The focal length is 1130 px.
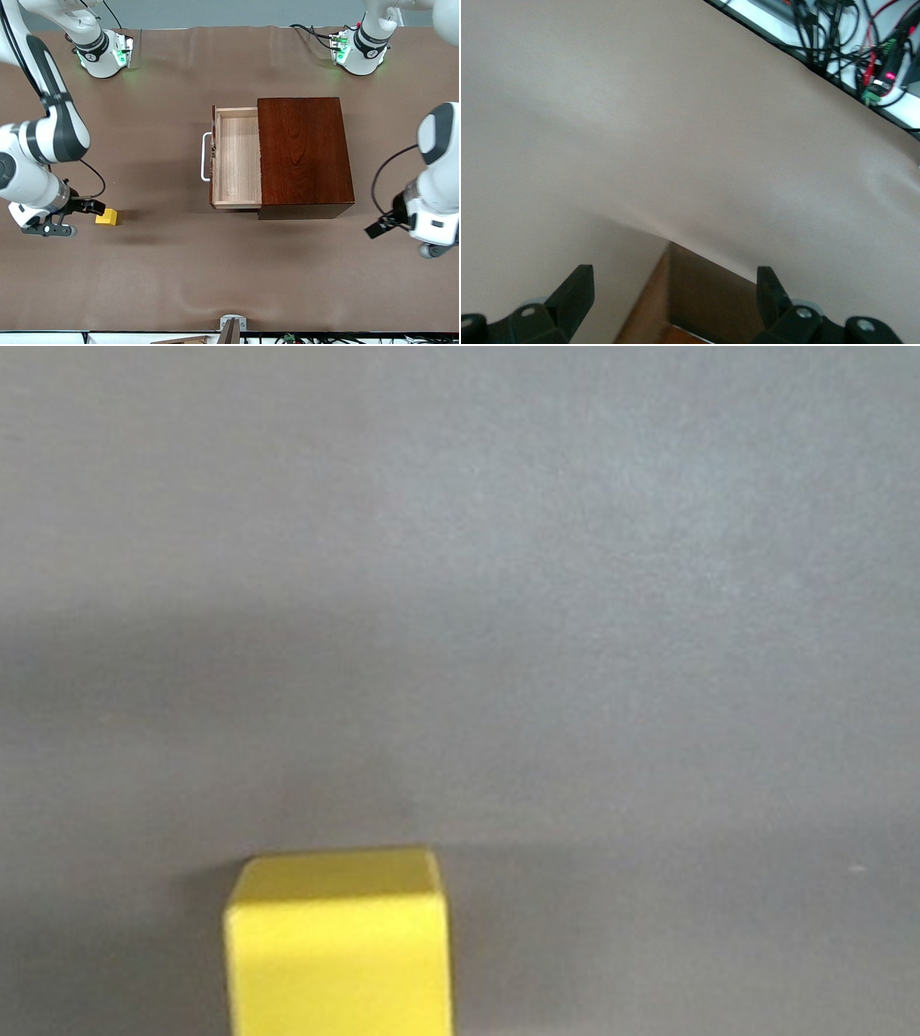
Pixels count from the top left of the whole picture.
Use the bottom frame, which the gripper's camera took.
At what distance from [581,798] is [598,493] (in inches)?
3.12

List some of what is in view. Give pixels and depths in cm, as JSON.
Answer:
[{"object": "block", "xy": [345, 978], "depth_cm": 25.0}]

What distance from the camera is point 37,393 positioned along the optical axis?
0.919 feet

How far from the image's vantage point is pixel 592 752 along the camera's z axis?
300 millimetres

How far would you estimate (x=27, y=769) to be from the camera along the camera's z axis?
289 mm

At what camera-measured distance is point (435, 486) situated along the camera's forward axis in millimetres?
290

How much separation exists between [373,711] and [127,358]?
4.31 inches

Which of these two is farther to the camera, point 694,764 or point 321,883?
point 694,764

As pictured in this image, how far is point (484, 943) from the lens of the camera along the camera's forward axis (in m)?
0.302

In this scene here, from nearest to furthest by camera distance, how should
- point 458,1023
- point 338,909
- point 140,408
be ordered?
point 338,909 → point 140,408 → point 458,1023

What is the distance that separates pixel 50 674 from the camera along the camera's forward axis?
28.7cm

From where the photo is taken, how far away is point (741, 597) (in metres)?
0.299

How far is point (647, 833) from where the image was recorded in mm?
303

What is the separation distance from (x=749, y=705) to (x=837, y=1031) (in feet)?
0.306

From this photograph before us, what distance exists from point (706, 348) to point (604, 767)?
0.359 feet

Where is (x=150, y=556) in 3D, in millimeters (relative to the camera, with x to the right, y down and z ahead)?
(-80, -35, 286)

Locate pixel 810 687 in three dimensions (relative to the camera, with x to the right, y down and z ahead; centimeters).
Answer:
(9.1, -0.1, 30.2)

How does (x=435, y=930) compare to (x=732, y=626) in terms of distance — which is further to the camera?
(x=732, y=626)
